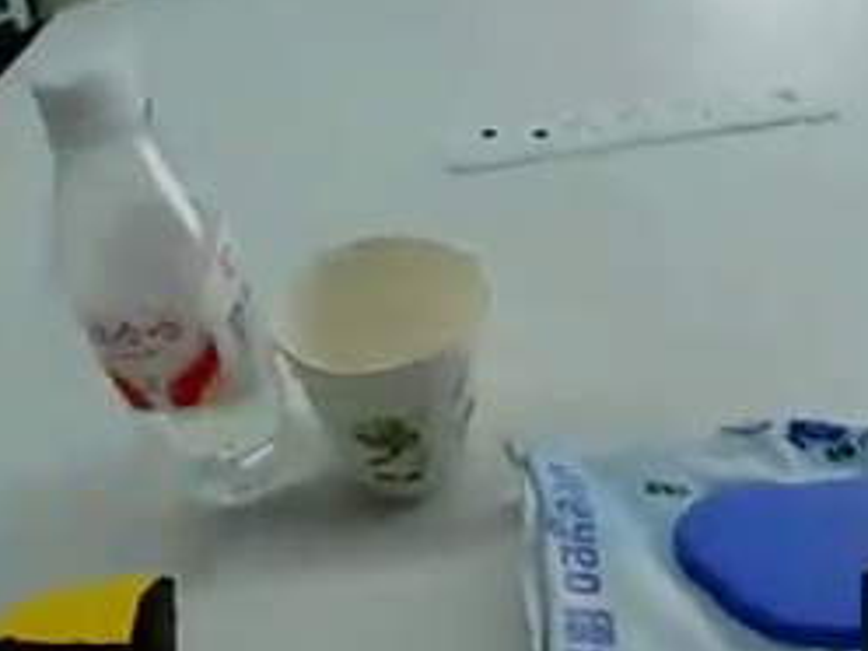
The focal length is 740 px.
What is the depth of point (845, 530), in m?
0.23
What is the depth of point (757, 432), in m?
0.27
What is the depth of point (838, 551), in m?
0.22
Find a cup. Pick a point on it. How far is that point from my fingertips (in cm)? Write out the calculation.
Where the fingertips would meet: pixel (505, 543), depth ≈ 12.4 cm
Cup: pixel (376, 327), depth ≈ 26.3 cm
Ahead = object depth - fingertip depth = 26.3 - 12.4 = 13.9 cm
Right of the fingertips ≈ -4.9 cm
Down from the fingertips ≈ -2.6 cm
Distance = √(ahead² + right² + down²) = √(13.9² + (-4.9)² + (-2.6)²) = 15.0 cm
